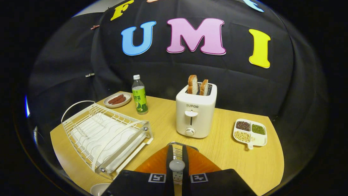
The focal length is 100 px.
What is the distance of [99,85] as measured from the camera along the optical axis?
87.0 cm

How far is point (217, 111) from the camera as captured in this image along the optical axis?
1.606 ft

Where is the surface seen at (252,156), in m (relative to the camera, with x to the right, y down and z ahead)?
(0.250, 0.208, 0.203)

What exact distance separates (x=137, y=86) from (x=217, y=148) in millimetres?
413

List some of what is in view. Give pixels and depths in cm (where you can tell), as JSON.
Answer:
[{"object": "green bottle", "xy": [140, 95], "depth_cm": 44.0}, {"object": "white toaster", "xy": [195, 113], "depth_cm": 27.6}, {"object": "spoon", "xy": [176, 165]}, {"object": "white wire dish rack", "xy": [107, 139]}, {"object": "wooden table", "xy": [252, 167], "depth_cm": 16.4}, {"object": "white round plate", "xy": [99, 189]}]

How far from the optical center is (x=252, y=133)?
28.8cm

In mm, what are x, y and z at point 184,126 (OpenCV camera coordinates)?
(33, 104, 320)

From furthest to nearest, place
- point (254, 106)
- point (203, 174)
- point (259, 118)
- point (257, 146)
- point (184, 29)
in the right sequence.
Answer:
1. point (254, 106)
2. point (184, 29)
3. point (259, 118)
4. point (257, 146)
5. point (203, 174)

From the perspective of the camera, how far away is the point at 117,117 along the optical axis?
1.444 feet

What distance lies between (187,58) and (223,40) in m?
0.247

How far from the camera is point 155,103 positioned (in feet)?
2.010

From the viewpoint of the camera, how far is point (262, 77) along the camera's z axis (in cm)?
45.0

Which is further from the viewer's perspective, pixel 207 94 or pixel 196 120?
pixel 207 94

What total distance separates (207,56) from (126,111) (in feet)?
1.835

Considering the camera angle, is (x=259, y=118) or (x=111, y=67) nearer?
(x=259, y=118)

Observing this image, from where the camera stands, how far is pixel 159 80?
26.67 inches

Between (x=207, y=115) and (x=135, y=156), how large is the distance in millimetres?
262

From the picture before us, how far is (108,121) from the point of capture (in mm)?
404
